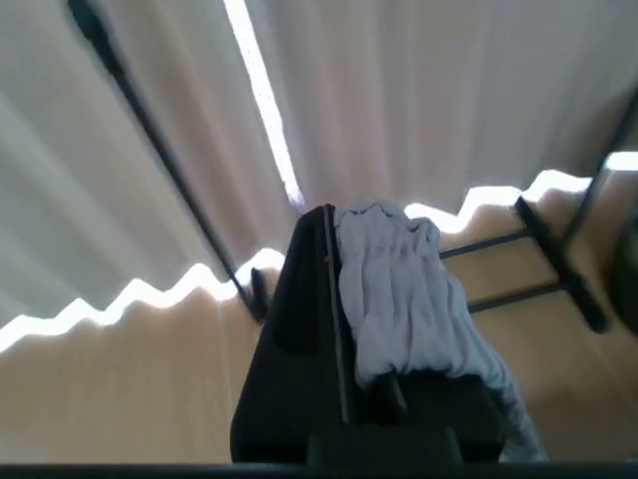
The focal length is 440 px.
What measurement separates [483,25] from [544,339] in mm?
668

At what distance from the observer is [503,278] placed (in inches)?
42.05

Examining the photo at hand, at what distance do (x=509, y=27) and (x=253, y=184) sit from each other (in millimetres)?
579

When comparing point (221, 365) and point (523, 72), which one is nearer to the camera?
point (523, 72)

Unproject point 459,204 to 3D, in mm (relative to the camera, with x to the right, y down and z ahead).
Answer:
(359, -91, 1122)

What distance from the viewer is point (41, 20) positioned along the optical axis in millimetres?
609

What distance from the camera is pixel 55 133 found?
2.417 feet

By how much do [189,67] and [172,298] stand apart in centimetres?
65.8

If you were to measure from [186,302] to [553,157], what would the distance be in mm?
1016

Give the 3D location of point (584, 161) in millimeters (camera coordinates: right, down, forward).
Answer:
(679, -200, 1120)

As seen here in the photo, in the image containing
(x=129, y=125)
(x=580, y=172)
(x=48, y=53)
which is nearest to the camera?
(x=48, y=53)

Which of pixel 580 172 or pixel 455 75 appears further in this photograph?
pixel 580 172

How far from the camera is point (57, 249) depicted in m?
0.978

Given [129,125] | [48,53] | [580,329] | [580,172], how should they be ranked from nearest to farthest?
[48,53]
[129,125]
[580,329]
[580,172]

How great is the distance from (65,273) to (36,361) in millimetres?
296

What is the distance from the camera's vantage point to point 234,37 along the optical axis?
674 mm

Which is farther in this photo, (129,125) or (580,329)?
(580,329)

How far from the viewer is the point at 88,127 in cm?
75.7

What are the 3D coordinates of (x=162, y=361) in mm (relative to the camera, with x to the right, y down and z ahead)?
(-393, 305, 1076)

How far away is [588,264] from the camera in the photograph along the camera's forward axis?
3.424 feet

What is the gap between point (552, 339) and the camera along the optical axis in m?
0.967

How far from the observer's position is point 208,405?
0.999 meters

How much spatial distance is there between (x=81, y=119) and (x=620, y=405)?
3.804ft
